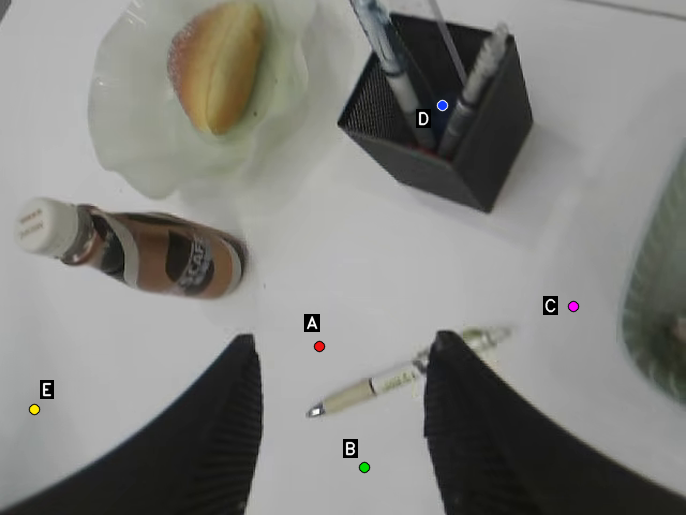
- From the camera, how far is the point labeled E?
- 492 millimeters
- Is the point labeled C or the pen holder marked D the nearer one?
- The point labeled C
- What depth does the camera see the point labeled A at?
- 382 millimeters
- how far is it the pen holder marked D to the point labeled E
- 453 millimeters
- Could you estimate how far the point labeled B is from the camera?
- 351 millimeters
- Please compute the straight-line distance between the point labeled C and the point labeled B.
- 170 millimeters
